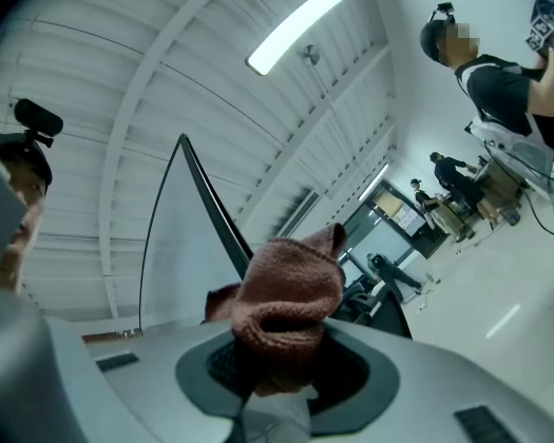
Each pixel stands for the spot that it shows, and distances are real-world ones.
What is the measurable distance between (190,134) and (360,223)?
4.622 meters

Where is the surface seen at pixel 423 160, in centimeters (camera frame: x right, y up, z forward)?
(346.0, 152.4, 281.5)

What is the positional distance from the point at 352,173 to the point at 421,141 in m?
1.696

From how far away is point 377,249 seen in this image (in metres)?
4.022

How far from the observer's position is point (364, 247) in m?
4.256

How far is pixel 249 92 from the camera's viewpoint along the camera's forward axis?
4.073ft

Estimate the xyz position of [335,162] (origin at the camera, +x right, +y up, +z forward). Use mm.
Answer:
(1051, 1089, 2726)

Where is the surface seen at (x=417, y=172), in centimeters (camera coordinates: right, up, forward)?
(361.5, 134.8, 319.6)

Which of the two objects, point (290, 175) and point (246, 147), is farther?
point (290, 175)

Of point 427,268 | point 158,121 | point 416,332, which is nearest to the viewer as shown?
point 158,121

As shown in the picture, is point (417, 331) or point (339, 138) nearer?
point (417, 331)

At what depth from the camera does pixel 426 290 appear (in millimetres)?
1946

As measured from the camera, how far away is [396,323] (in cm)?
50.9

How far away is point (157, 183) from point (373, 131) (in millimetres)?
3591

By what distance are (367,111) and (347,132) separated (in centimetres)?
55.8

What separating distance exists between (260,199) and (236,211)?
399 millimetres

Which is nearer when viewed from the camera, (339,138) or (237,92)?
(237,92)

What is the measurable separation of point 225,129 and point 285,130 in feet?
2.353

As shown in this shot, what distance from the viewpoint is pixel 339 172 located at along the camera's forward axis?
302.9cm

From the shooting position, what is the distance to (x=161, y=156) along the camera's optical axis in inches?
47.58

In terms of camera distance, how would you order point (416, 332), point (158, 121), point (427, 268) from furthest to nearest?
1. point (427, 268)
2. point (416, 332)
3. point (158, 121)

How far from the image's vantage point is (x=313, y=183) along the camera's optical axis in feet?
9.184

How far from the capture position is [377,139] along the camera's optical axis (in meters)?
2.741
